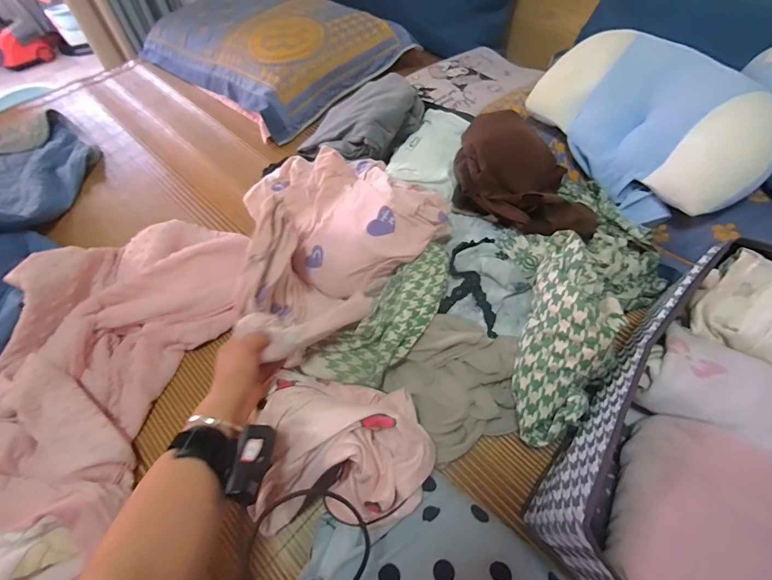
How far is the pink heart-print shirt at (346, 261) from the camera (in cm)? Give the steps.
Endpoints: (263, 359), (431, 191)
Real span ~ 37.6 cm
Span in the image = sqrt((431 - 263)**2 + (359 - 191)**2) = 238 px
Focal length ~ 390 px
Depth = focal length * real span / span in the image = 390 * 37.6 / 238 = 61.6 cm
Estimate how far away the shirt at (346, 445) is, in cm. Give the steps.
Endpoints: (273, 452), (436, 452)
Real span ~ 19.9 cm
Span in the image = 436 - 273 = 163 px
Depth = focal length * real span / span in the image = 390 * 19.9 / 163 = 47.6 cm
